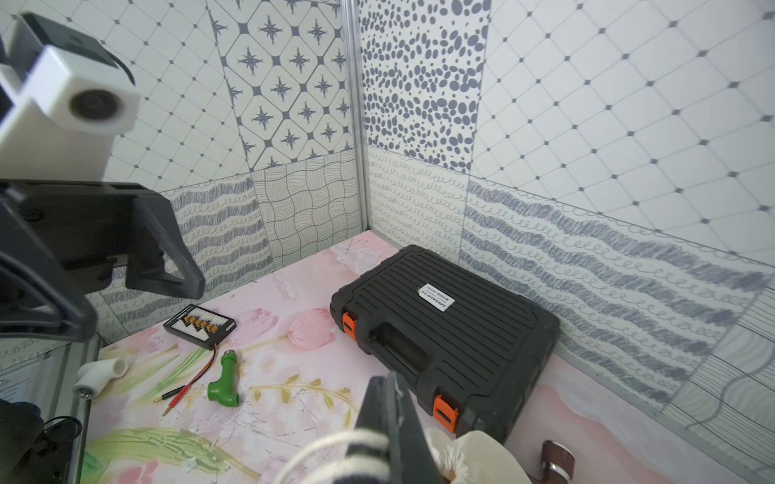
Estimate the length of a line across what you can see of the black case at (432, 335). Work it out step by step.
Actual size ≈ 37.0 cm
Opposite edges: (341, 288), (532, 388)
Size in pixels = √((532 - 341)² + (388 - 288)²) = 216 px
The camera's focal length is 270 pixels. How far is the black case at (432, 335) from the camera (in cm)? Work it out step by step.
Distance from the camera = focal length × actual size / size in pixels = 270 × 37.0 / 216 = 46.2 cm
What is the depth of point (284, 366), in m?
0.52
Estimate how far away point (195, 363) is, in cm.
53.3
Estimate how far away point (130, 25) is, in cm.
47.7
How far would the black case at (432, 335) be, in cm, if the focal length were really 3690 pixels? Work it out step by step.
Distance from the camera = focal length × actual size / size in pixels = 3690 × 37.0 / 216 = 632.1 cm
